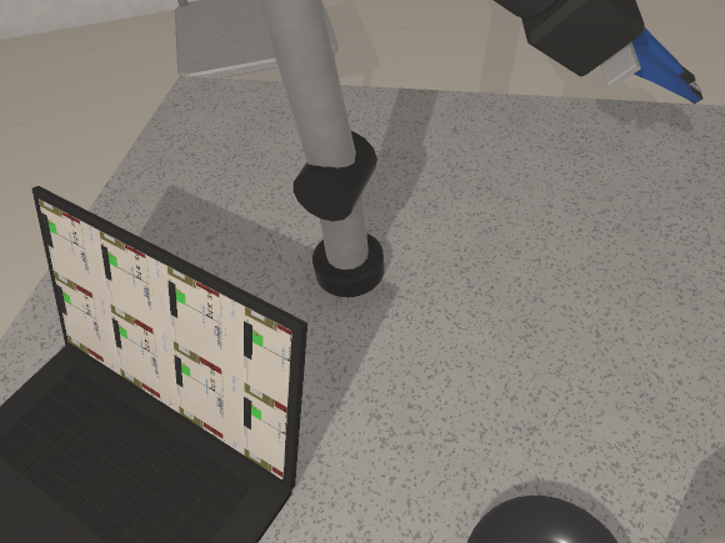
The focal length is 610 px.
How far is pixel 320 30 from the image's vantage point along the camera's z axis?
512 mm

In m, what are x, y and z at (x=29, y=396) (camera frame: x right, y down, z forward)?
(-0.369, 0.138, 0.675)

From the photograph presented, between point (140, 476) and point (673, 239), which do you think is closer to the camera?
point (140, 476)

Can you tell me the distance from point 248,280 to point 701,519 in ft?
1.811

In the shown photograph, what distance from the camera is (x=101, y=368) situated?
2.266 feet

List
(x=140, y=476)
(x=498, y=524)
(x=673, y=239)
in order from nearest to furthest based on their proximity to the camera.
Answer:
(x=498, y=524)
(x=140, y=476)
(x=673, y=239)

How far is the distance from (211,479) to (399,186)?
46.6cm

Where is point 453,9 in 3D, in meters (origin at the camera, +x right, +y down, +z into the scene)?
(0.395, -1.143, 2.633)

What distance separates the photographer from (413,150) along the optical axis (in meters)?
0.911

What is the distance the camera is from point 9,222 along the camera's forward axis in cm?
197.4

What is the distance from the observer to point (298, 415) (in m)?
0.531

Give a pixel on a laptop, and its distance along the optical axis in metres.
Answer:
(139,417), 0.648 metres

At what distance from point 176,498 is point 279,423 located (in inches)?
5.56

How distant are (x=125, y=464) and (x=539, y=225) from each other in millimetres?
567

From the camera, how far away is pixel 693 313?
0.690 m

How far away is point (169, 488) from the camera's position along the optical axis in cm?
59.5

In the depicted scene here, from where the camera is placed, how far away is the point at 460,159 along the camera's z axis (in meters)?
0.890

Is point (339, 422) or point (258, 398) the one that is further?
point (339, 422)
